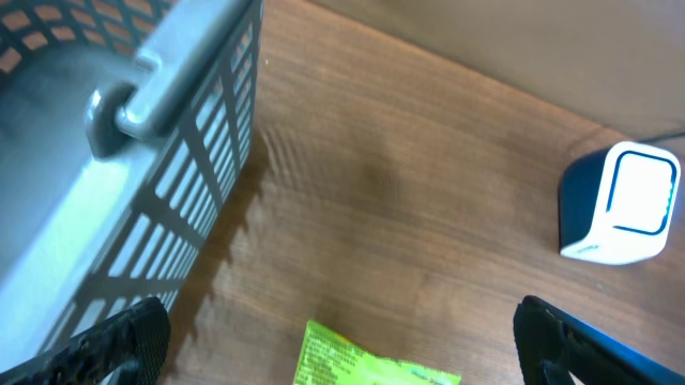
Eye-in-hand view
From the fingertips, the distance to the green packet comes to 0.246 m.
